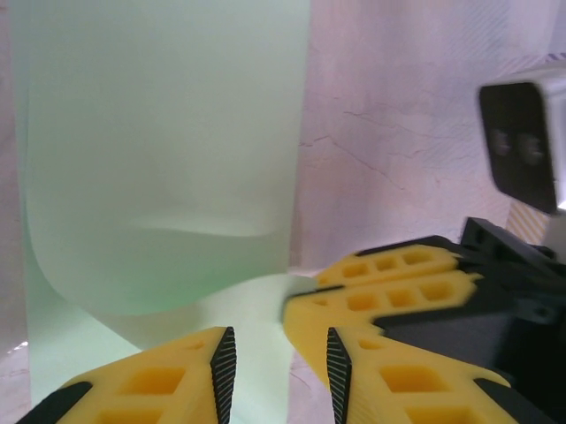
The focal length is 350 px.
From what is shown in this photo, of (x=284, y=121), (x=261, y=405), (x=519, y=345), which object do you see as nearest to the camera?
(x=519, y=345)

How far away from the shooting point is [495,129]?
0.12 metres

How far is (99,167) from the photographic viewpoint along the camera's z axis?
0.315ft

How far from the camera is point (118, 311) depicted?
0.358 feet

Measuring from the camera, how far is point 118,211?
0.10 meters

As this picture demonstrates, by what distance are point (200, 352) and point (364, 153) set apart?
0.472 ft

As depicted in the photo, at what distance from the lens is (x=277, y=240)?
15.3 centimetres

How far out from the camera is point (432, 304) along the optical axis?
0.347ft

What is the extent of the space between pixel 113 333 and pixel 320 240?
0.10 m

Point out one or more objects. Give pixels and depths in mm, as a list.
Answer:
- curled sheet (160, 132): 106 mm

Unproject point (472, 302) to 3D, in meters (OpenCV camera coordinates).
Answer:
(0.057, 0.026, 0.101)

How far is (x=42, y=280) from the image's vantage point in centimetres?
9.2

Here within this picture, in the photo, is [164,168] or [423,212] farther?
[423,212]

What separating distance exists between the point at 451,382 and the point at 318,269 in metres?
0.12

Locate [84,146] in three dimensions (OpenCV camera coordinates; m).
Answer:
(-0.052, -0.018, 0.092)

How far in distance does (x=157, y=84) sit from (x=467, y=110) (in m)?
0.26

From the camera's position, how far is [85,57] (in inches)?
3.46

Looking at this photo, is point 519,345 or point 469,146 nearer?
point 519,345
